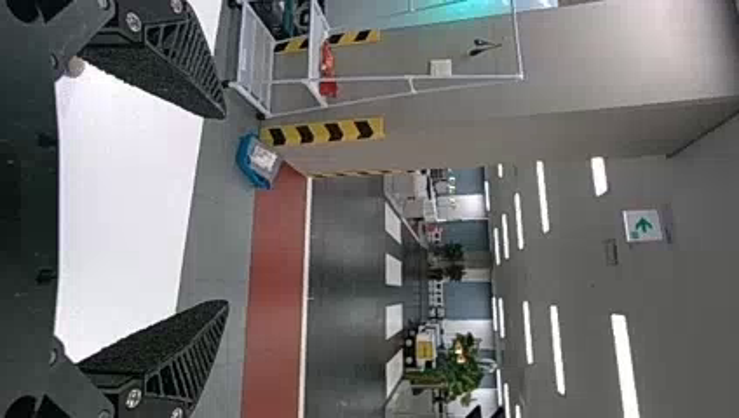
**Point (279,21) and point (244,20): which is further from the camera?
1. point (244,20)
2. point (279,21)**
2

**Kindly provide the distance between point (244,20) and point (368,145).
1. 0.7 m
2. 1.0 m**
2

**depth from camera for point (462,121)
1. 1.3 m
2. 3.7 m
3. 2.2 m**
3

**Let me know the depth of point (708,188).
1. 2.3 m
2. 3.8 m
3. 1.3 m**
1

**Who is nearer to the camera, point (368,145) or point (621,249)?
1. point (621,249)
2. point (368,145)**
2

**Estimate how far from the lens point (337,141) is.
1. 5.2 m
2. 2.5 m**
2

